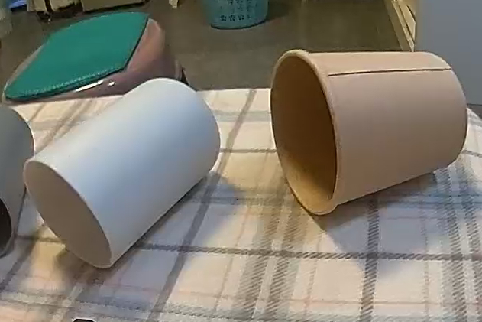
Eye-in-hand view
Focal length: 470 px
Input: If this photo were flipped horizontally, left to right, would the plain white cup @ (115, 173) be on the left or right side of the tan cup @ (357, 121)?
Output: right
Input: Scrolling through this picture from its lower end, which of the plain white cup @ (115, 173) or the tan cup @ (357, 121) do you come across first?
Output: the plain white cup
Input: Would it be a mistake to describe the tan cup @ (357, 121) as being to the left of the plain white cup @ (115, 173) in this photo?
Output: yes
